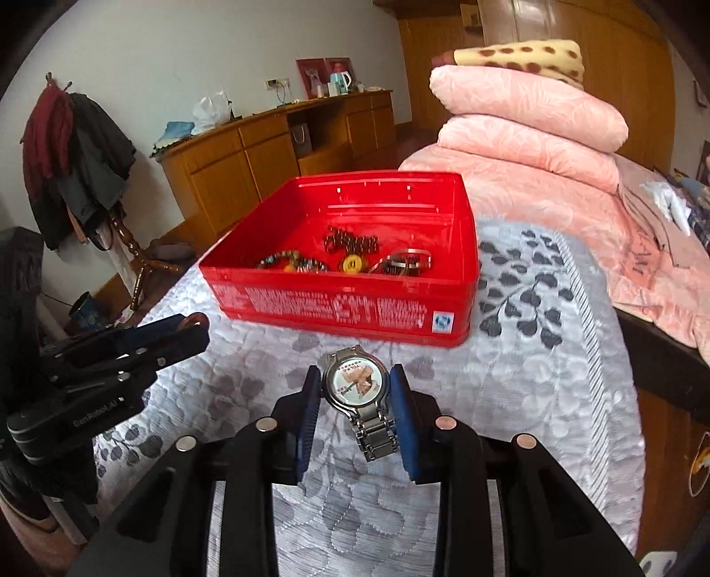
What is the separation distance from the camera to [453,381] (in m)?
0.190

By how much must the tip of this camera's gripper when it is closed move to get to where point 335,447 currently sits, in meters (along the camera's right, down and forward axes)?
(-0.014, 0.062, 0.038)

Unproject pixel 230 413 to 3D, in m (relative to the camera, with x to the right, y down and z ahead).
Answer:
(-0.102, 0.091, 0.194)

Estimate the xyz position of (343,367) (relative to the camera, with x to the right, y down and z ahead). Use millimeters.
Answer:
(-5, 30, 123)

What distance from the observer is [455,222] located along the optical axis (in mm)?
344

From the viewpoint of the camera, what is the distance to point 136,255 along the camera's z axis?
46.42 inches

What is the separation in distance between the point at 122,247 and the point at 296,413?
1.818 meters

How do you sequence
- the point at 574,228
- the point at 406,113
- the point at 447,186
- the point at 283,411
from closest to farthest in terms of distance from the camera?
the point at 283,411, the point at 447,186, the point at 574,228, the point at 406,113

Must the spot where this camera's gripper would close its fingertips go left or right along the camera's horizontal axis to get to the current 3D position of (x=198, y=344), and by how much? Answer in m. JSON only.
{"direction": "left", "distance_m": 0.100}

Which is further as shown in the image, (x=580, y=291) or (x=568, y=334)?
(x=580, y=291)

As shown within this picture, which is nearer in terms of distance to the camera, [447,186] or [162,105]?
[447,186]

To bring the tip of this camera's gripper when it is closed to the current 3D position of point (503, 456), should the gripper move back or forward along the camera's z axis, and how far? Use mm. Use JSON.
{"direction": "back", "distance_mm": 69}

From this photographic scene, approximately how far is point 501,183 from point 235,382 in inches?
28.40

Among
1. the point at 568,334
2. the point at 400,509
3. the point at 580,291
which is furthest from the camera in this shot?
the point at 580,291

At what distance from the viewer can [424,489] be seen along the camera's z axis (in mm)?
137

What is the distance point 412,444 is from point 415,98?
4.388 metres

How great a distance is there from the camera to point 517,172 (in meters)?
0.621

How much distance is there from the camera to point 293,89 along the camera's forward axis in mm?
1852

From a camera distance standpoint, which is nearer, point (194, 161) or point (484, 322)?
point (484, 322)

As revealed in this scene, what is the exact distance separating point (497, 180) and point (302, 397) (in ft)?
2.425

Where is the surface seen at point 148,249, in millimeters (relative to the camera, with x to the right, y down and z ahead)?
(-1312, -339, 1347)

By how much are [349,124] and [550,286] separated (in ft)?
7.585

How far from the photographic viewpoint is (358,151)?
219.5cm

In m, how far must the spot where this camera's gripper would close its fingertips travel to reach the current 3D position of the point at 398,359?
0.090

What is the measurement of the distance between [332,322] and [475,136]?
81.6cm

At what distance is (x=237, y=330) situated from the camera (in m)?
0.262

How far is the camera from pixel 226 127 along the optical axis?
121.5 centimetres
